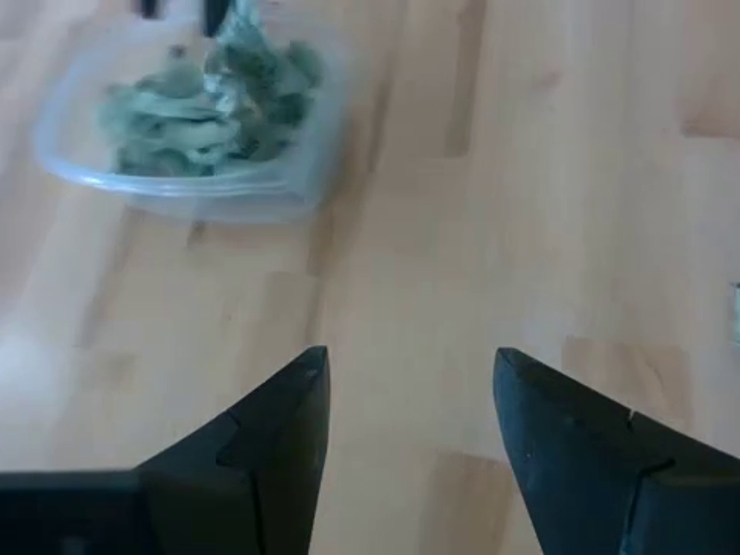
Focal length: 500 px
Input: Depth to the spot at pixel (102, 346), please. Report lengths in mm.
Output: around 230 mm
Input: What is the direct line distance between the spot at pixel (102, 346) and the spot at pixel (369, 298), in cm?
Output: around 12.8 cm
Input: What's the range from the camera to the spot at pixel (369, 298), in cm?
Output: around 20.9 cm
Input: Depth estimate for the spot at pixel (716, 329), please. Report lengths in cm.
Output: around 17.5 cm
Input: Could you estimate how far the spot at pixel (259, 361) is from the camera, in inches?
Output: around 8.3 in
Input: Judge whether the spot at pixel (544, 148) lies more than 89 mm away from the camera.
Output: yes
